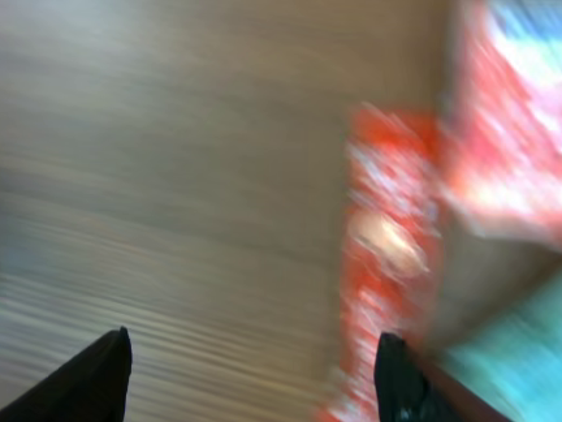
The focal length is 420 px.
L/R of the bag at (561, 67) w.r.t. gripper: right
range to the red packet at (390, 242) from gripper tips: 11.7 centimeters
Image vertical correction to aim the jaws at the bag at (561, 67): up
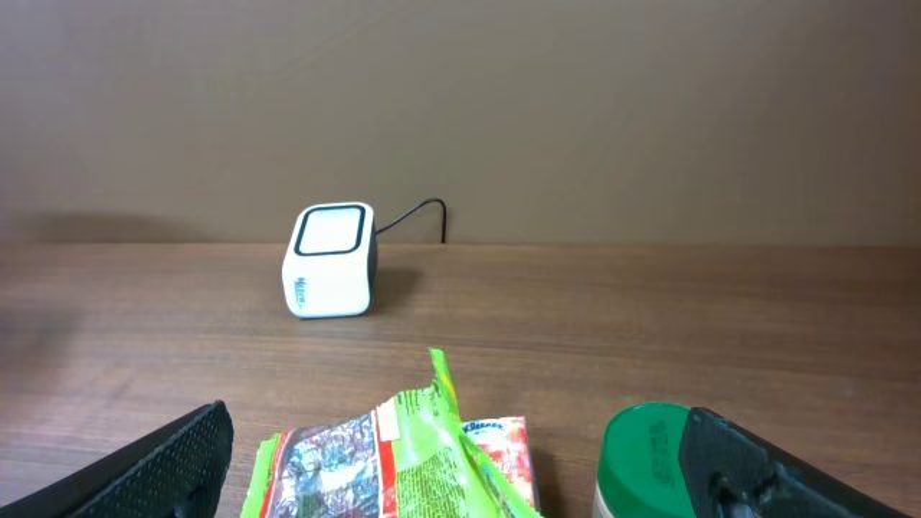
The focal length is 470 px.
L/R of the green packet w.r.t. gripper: left
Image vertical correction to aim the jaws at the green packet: down
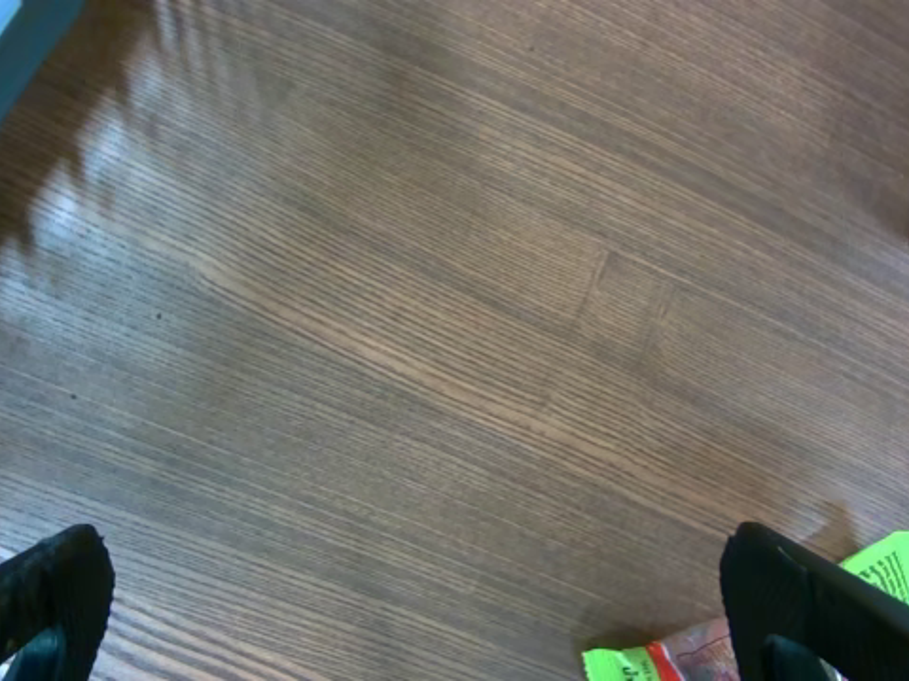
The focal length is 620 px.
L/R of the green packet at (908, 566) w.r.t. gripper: right
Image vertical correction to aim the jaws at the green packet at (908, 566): down
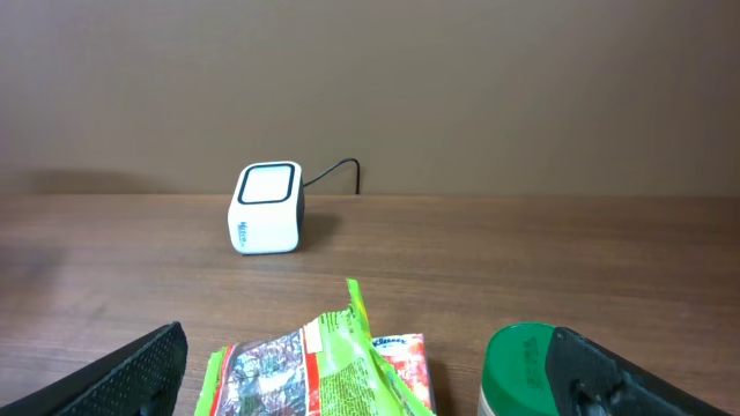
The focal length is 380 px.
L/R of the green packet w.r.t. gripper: left
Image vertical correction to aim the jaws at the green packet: down
